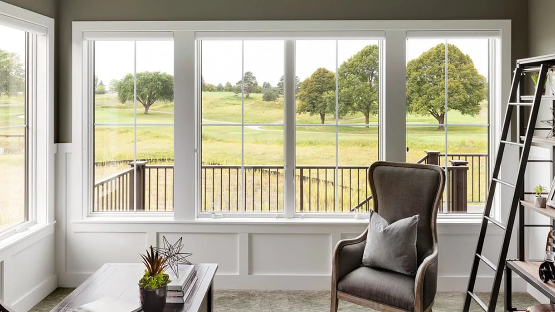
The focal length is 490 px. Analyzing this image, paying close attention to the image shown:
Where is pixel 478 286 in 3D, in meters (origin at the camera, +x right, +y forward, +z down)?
(1.70, 4.14, 1.11)

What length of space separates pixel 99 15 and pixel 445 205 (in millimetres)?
3419

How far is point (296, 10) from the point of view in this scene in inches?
162

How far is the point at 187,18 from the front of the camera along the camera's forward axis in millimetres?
4148

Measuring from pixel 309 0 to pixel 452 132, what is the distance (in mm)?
1672

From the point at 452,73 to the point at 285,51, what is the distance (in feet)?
4.75

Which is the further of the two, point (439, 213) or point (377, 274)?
point (439, 213)

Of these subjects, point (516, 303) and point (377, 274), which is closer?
point (377, 274)

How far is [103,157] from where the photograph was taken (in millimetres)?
4348

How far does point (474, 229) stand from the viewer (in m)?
4.11

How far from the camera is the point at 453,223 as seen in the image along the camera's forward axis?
13.5 feet

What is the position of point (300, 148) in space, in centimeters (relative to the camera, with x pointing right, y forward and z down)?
(20, 430, -6)

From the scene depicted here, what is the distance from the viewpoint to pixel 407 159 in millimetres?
4258

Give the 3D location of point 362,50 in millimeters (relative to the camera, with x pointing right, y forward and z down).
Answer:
(736, 4227, -915)

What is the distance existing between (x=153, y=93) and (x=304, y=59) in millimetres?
1368

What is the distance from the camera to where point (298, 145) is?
4.30 metres

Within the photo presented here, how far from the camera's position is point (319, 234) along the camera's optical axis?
13.7 ft

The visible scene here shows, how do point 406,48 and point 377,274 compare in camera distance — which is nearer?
point 377,274

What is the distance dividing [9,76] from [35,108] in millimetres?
401

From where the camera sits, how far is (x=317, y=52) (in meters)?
4.23

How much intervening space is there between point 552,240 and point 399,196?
3.41 feet
